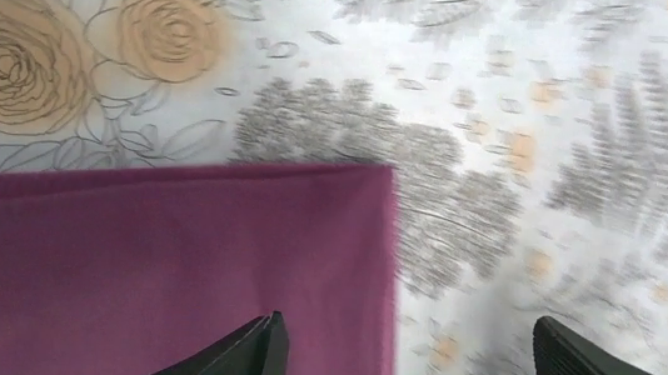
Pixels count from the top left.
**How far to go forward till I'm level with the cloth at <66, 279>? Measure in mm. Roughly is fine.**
16 mm

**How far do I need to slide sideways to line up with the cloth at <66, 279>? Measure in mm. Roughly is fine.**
102 mm left

